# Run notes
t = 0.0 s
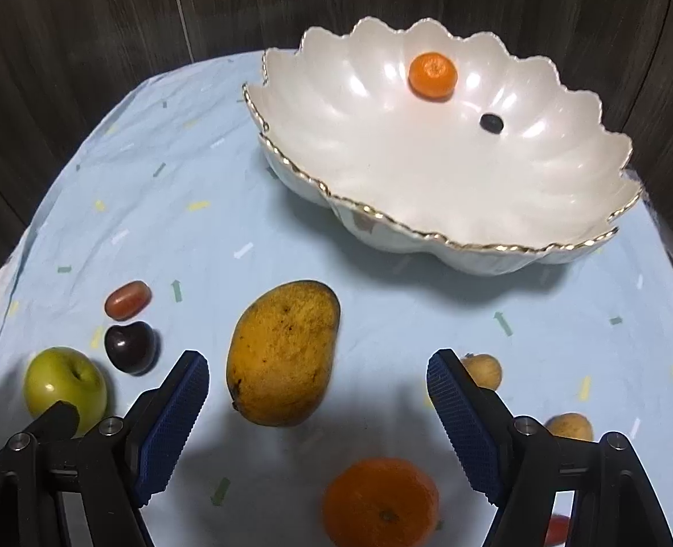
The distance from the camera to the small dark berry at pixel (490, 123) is 26.7 centimeters.
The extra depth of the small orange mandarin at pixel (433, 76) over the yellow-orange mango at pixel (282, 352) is 12.8 centimeters.
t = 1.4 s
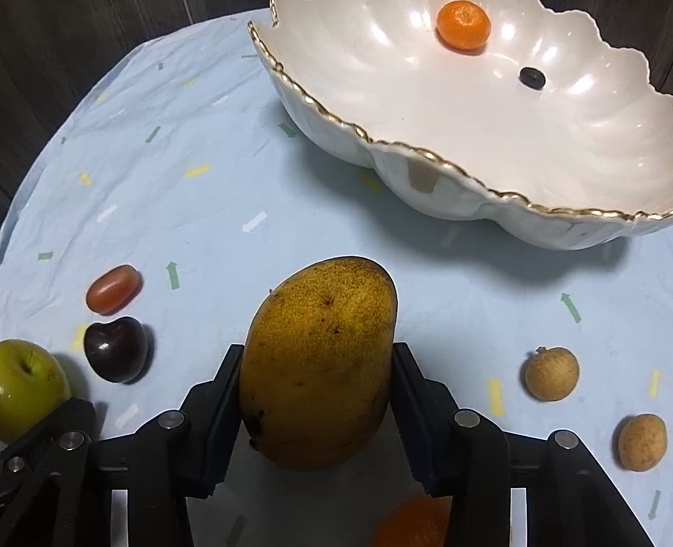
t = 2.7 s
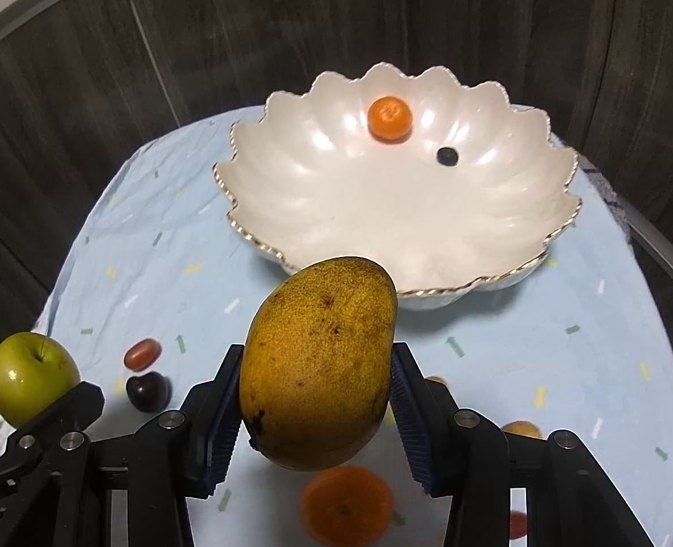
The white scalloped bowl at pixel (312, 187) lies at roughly 31.4 centimeters from the camera.
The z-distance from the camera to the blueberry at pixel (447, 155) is 30.8 centimeters.
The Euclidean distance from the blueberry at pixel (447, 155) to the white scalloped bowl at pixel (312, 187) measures 13.2 centimeters.
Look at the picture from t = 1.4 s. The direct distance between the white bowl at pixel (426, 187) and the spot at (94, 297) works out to 15.2 centimeters.
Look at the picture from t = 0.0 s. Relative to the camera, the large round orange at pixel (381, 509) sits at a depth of 10.8 centimeters.
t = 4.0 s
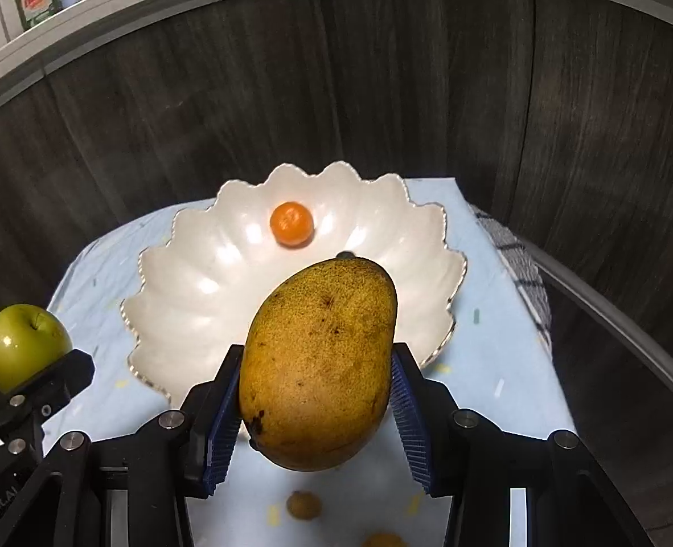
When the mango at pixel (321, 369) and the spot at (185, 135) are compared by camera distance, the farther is the spot at (185, 135).
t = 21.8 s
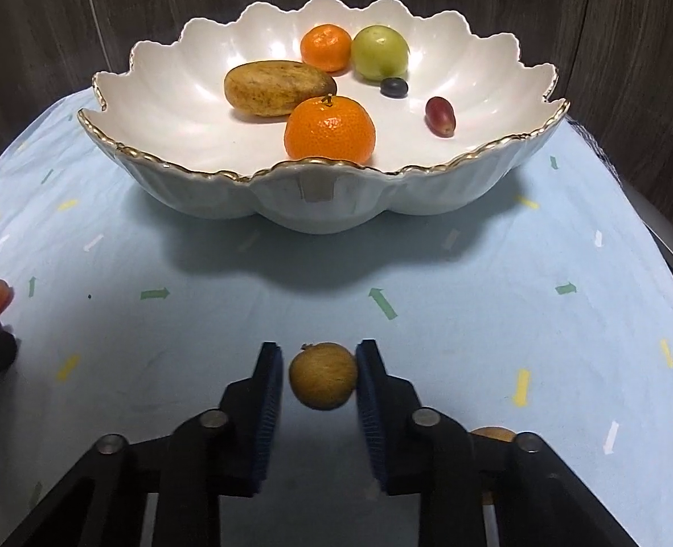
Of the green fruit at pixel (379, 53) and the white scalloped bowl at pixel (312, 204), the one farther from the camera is the green fruit.
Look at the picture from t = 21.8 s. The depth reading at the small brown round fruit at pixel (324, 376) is 10.8 centimeters.
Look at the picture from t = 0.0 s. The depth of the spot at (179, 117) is 29.5 centimeters.
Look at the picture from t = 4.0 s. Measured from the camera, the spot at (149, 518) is 4.6 centimeters away.
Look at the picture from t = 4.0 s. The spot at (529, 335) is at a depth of 26.4 centimeters.
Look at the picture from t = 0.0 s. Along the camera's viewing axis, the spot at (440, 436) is 15.3 centimeters out.
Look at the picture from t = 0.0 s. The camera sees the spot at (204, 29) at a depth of 37.7 centimeters.
